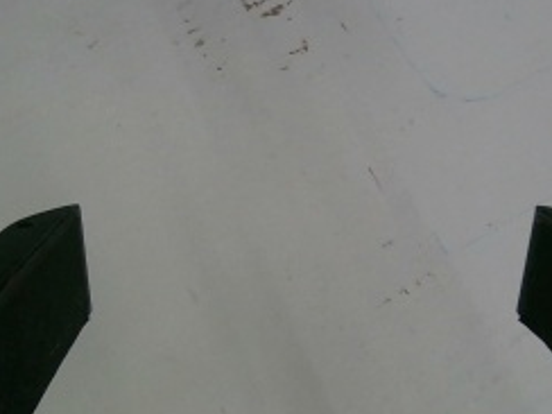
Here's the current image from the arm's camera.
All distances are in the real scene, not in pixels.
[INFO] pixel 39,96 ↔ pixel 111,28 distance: 6cm.
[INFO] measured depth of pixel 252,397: 25cm.
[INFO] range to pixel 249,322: 26cm.
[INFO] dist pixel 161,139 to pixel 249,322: 12cm.
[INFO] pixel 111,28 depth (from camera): 31cm.
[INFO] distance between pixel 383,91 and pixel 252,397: 20cm.
